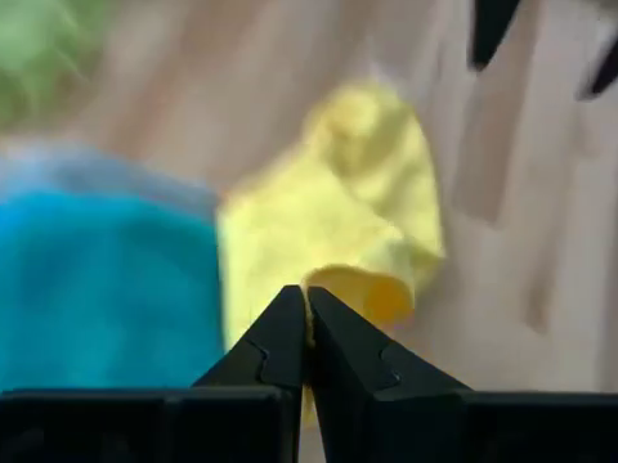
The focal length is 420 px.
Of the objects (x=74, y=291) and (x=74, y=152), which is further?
(x=74, y=152)

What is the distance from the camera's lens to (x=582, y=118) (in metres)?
0.38

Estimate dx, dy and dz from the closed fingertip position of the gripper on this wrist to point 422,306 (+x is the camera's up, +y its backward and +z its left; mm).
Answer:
(-32, -186, -78)

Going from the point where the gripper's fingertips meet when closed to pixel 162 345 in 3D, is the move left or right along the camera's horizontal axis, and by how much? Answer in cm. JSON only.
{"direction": "left", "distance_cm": 7.5}

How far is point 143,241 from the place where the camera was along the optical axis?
0.21 m

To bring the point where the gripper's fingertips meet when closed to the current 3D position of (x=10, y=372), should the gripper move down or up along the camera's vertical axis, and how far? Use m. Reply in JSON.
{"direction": "down", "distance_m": 0.048}

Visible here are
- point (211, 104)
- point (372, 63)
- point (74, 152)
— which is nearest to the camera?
point (74, 152)

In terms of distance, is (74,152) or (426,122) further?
(426,122)

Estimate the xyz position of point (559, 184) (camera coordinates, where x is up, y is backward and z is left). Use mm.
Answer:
(38, -352, -200)

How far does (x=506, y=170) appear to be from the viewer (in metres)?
0.35

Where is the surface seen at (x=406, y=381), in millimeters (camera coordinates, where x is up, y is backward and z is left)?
(-22, -61, -14)

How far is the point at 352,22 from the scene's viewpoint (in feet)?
1.23

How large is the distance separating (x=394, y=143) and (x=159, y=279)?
20.3 cm

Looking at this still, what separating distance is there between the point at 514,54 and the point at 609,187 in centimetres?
14.2

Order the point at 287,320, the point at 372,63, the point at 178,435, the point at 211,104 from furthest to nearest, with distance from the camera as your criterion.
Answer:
the point at 372,63 → the point at 211,104 → the point at 287,320 → the point at 178,435

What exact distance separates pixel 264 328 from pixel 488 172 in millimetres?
312

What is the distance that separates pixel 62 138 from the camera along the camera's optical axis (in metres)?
0.29

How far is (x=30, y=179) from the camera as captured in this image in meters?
0.21

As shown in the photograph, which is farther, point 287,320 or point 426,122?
point 426,122

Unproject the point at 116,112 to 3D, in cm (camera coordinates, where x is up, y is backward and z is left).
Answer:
(9.0, -30.5, 14.6)

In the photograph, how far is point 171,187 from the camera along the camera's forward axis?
0.29 m

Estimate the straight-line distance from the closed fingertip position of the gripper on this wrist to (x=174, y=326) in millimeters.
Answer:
126

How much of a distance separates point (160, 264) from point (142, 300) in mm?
20

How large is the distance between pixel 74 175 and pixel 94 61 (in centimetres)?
15.1

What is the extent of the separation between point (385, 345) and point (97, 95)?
1.038 feet

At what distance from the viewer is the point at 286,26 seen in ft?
1.18

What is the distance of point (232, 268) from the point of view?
22.0 cm
